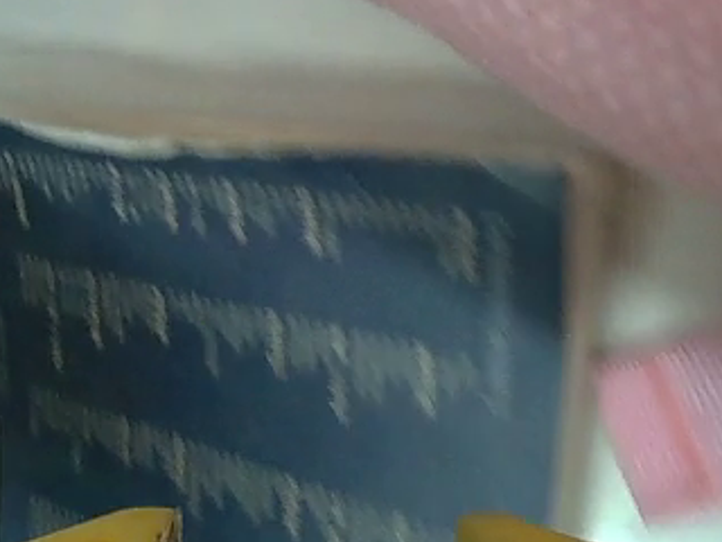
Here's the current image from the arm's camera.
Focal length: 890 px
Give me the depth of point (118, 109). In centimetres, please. 20.4 centimetres
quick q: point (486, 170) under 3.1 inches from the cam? no
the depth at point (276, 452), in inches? 7.0 inches
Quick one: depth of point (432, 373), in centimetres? 15.7 centimetres
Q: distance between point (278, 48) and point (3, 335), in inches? 4.0 inches
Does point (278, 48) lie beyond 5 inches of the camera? yes
